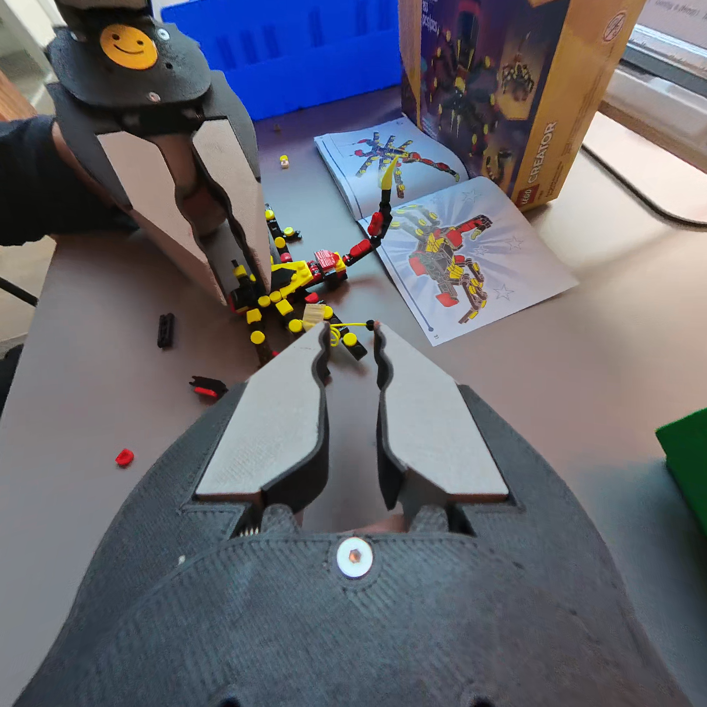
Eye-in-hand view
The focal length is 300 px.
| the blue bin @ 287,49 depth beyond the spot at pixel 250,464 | 23.8 cm |
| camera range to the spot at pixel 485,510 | 6.1 cm |
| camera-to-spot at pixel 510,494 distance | 6.4 cm |
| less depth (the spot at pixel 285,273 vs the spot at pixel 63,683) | the spot at pixel 63,683 |
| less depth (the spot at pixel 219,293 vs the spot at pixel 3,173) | the spot at pixel 219,293 |
